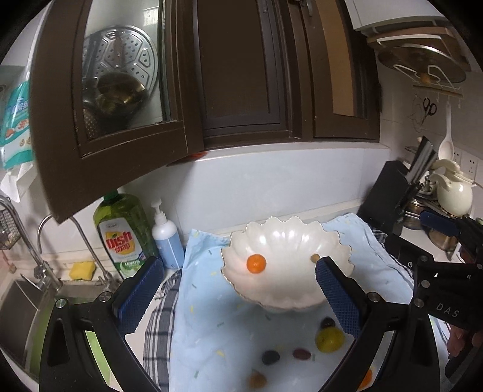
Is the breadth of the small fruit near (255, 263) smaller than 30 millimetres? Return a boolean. False
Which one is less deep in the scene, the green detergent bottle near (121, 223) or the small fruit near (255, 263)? green detergent bottle
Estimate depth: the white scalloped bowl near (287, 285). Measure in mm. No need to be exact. 361
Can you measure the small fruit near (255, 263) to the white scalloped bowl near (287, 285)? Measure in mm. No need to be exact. 85
